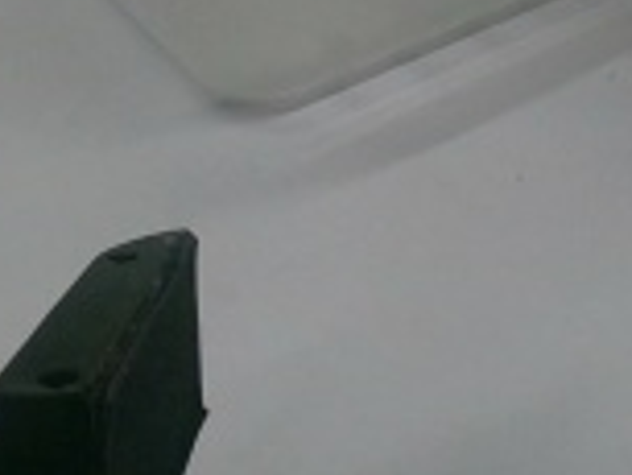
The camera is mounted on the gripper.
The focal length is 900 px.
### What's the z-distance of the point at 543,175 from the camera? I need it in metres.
0.229 metres

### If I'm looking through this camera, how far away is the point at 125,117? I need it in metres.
0.241 metres

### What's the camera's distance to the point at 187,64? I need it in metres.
0.243 metres

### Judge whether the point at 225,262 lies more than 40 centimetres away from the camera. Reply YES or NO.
NO

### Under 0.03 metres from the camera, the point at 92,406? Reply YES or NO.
NO

